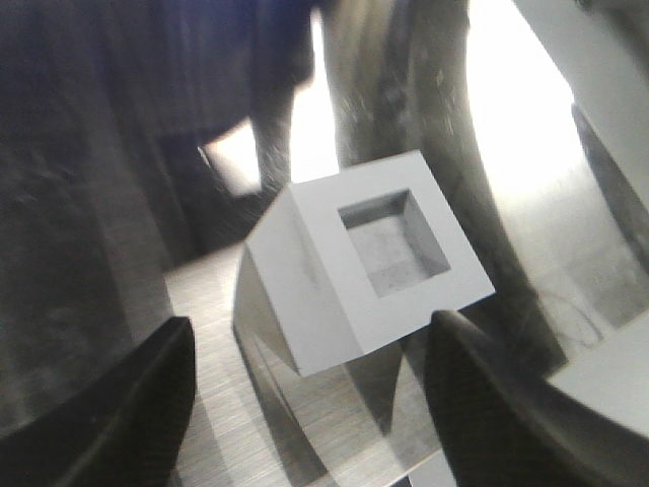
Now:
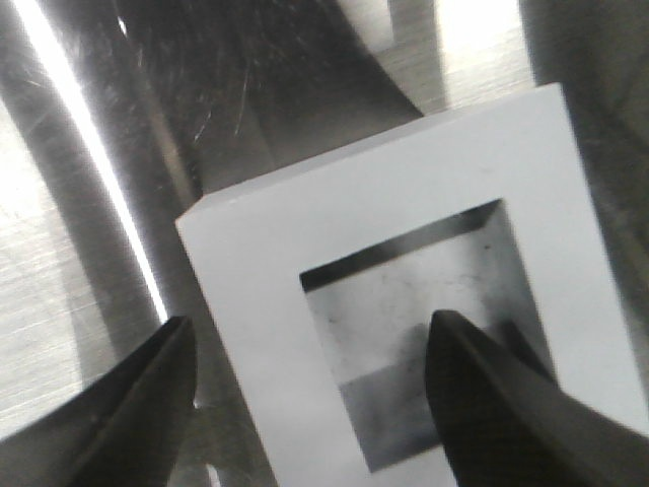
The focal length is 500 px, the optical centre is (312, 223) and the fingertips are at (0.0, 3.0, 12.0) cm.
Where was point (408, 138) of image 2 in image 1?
[367, 164]
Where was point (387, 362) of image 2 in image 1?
[375, 269]
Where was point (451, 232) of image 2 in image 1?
[389, 214]
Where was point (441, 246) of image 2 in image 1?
[386, 219]
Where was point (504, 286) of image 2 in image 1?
[417, 236]
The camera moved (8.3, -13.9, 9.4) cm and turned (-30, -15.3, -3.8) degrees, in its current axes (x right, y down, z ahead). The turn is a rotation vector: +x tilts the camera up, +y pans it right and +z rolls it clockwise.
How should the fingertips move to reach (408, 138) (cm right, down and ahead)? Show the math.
In image 1: (367, 164)
Lens distortion: small
Without the rotation = (367, 164) rotated by (30, 15.3, 3.8) degrees = (562, -160)
Shift in y = -160 - 138 = -298 px
Pixels from centre = -160 - 223 = -383 px
Depth = (focal length · move down - pixels from centre · move ahead) / shift = (500 · (-13.9) - (-383) · 9.4) / (-298) = (-6950 - (-3600.2)) / (-298) = -3349.8 / (-298) = 11.2 cm
Right of the camera = (x - centre x) · depth / focal length = (408 - 312) · 11.2 / 500 = 2.2 cm
Down from the camera = (y - centre y) · depth / focal length = (138 - 223) · 11.2 / 500 = -1.9 cm
Offset = (right, down, depth) - fingertips = (2.2, -1.9, 11.2) - (0.0, 3.0, 12.0) = (2.2, -4.9, -0.8) cm
Between the fingers? no
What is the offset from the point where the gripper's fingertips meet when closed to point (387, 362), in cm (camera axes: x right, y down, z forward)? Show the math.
In image 1: (375, 269)
Lens distortion: small
Without the rotation = (375, 269) rotated by (30, 15.3, 3.8) degrees = (542, -6)
Shift in y = -6 - 362 = -368 px
Pixels from centre = -6 - 223 = -229 px
Depth = (focal length · move down - pixels from centre · move ahead) / shift = (500 · (-13.9) - (-229) · 9.4) / (-368) = (-6950 - (-2152.6)) / (-368) = -4797.4 / (-368) = 13.0 cm
Right of the camera = (x - centre x) · depth / focal length = (387 - 312) · 13.0 / 500 = 1.9 cm
Down from the camera = (y - centre y) · depth / focal length = (362 - 223) · 13.0 / 500 = 3.6 cm
Offset = (right, down, depth) - fingertips = (1.9, 3.6, 13.0) - (0.0, 3.0, 12.0) = (1.9, 0.6, 1.0) cm
Between the fingers? maybe
